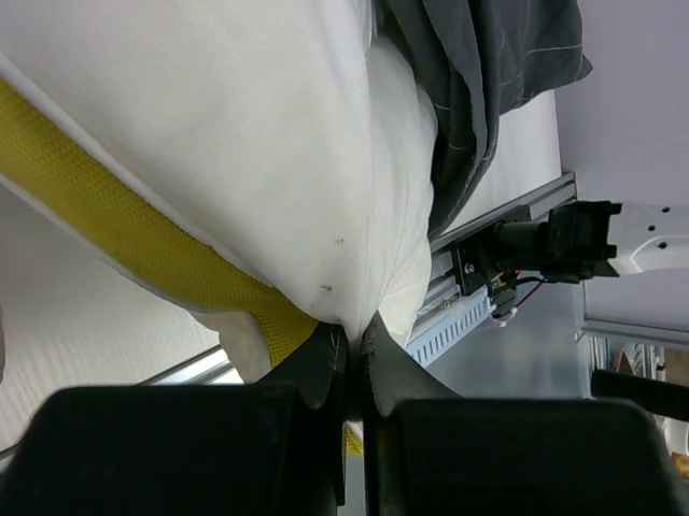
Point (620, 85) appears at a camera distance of 65 cm.
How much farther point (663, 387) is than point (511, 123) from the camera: 20 cm.
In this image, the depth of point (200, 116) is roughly 11 cm.
